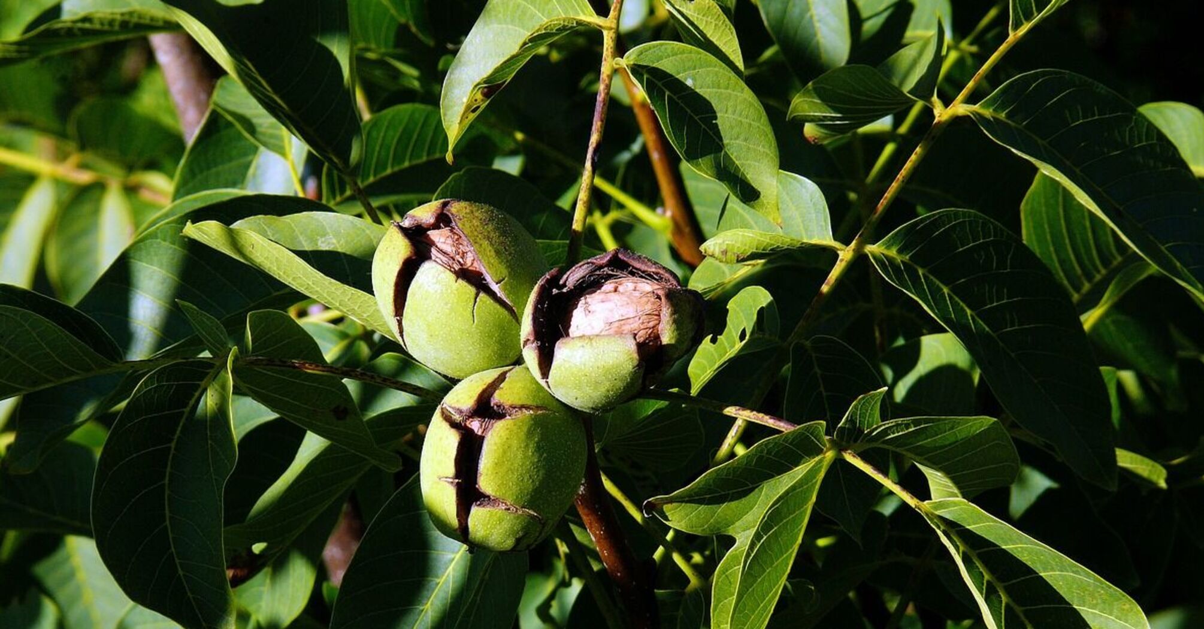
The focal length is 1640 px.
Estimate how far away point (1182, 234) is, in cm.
46.6
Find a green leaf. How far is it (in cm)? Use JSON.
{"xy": [1009, 328], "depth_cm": 49.4}
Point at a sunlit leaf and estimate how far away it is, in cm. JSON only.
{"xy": [424, 576], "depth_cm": 49.5}
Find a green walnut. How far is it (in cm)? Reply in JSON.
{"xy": [501, 462], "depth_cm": 42.7}
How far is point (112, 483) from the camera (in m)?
0.461
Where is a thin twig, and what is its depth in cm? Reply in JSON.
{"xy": [343, 375], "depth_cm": 47.7}
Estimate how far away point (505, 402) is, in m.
0.436
